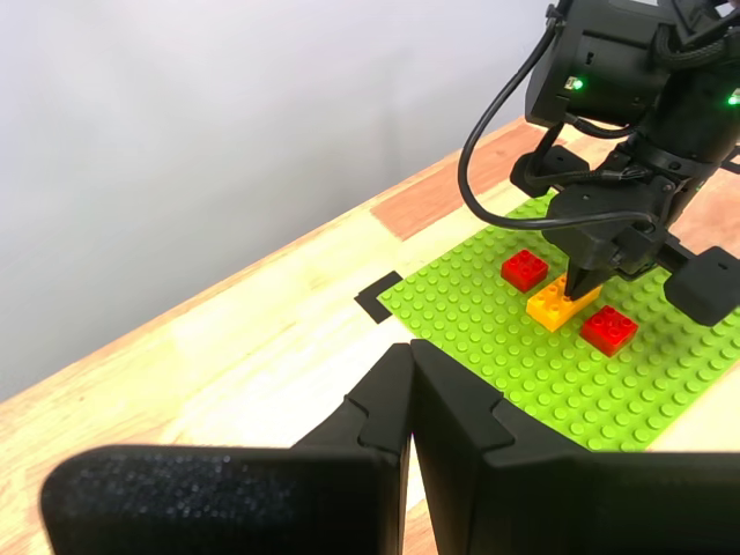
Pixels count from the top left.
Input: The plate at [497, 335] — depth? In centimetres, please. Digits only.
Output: 41.8
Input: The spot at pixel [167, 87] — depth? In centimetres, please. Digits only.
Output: 85.3
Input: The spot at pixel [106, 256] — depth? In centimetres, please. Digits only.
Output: 96.2
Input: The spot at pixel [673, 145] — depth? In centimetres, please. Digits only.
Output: 30.0
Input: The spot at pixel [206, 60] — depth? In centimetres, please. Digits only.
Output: 86.7
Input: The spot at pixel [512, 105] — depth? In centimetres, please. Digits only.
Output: 140.1
